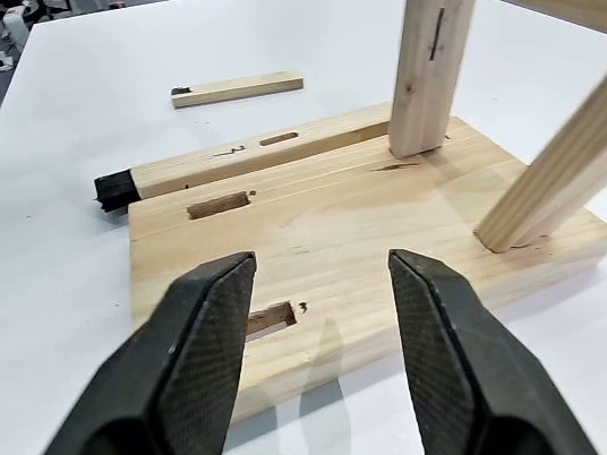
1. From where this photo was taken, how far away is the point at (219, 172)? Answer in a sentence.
From where the picture was taken, the point at (219, 172) is about 24.1 centimetres away.
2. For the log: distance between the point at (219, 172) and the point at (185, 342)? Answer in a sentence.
The actual distance between the point at (219, 172) and the point at (185, 342) is close to 19.3 centimetres.
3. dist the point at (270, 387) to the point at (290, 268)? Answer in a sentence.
The point at (290, 268) lies at a distance from the point at (270, 387) of about 5.5 centimetres.
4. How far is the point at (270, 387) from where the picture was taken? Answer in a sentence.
From the look of it, the point at (270, 387) is 13.7 centimetres from the camera.
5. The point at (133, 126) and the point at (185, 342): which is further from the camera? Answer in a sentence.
Between the point at (185, 342) and the point at (133, 126), the one that lies farther from the camera is the point at (133, 126).
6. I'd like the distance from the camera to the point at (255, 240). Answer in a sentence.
The camera is separated from the point at (255, 240) by 18.4 centimetres.
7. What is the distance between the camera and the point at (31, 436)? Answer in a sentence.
The z-distance from the camera to the point at (31, 436) is 14.7 centimetres.
